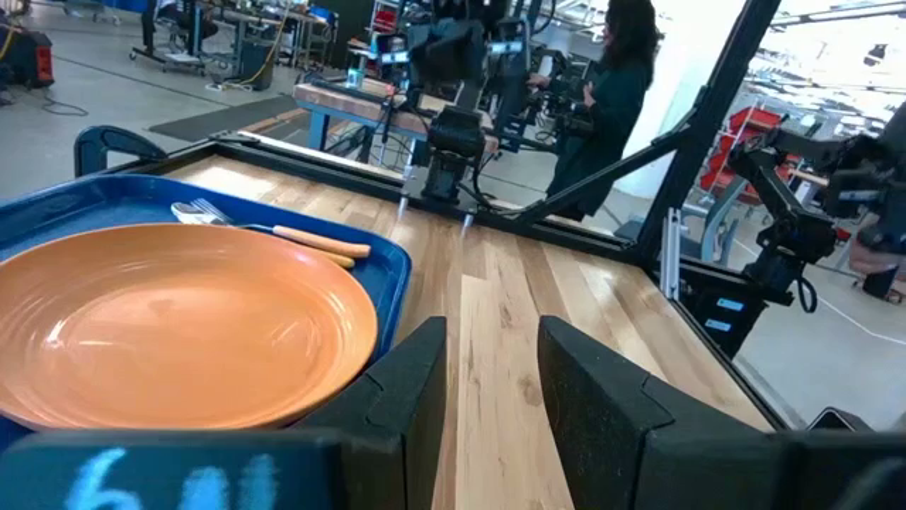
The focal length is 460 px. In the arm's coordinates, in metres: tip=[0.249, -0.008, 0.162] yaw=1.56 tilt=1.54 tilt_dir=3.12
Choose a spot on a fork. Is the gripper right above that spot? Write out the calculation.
Fork: pixel (350, 250)
Going straight down, the gripper lands: below the image
Offset right in the image ≈ -0.097 m
Offset up in the image ≈ 0.391 m
Image right, in the arm's axes = (cos(yaw), sin(yaw)) = (cos(1.56), sin(1.56)) = (0.011, 1.000)
Image up, in the arm's axes = (-sin(yaw), cos(yaw)) = (-1.000, 0.011)
Move = offset right × image right + offset up × image up = -0.097 × (0.011, 1.000) + 0.391 × (-1.000, 0.011) = (-0.392, -0.093) m
Target = tip + move = (0.249, -0.008) + (-0.392, -0.093) = (-0.143, -0.101) m
Length of the move = √((-0.392)² + (-0.093)²) = 0.403 m
Lined up (within 0.02 m)? 0.403 ≥ 0.02, so no
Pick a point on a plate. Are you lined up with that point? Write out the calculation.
Plate: pixel (184, 326)
Going straight down, the gripper lands: below the image
Offset right in the image ≈ -0.178 m
Offset up in the image ≈ 0.200 m
Image right, in the arm's axes = (cos(yaw), sin(yaw)) = (cos(1.56), sin(1.56)) = (0.011, 1.000)
Image up, in the arm's axes = (-sin(yaw), cos(yaw)) = (-1.000, 0.011)
Move = offset right × image right + offset up × image up = -0.178 × (0.011, 1.000) + 0.200 × (-1.000, 0.011) = (-0.202, -0.176) m
Target = tip + move = (0.249, -0.008) + (-0.202, -0.176) = (0.047, -0.184) m
Length of the move = √((-0.202)² + (-0.176)²) = 0.268 m
Lined up (within 0.02 m)? 0.268 ≥ 0.02, so no
